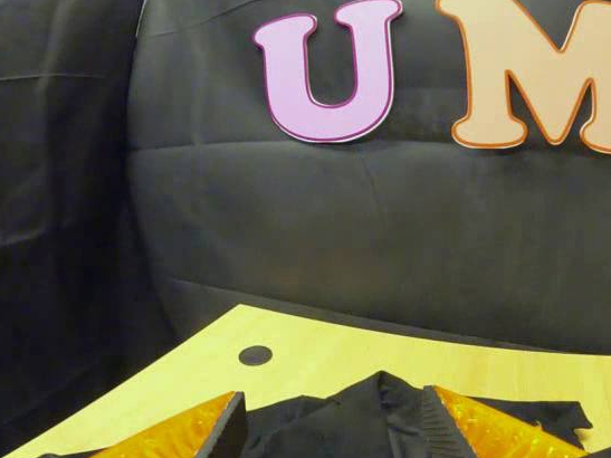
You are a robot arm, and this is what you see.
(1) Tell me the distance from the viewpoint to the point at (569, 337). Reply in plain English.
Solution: It's roughly 52.7 cm from the lens.
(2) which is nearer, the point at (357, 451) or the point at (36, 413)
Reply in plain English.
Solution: That would be the point at (357, 451).
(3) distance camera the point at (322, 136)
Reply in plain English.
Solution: The depth is 60.0 cm.
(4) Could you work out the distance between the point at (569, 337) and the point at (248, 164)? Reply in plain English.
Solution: Best guess: 69.9 cm.
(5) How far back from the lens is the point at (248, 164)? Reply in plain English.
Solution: 66.0 cm.
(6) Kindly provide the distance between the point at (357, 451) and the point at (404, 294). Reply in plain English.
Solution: About 36.3 cm apart.
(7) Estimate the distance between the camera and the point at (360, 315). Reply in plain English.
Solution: Around 66.7 cm.
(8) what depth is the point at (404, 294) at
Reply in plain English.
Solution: It's about 62.5 cm away.
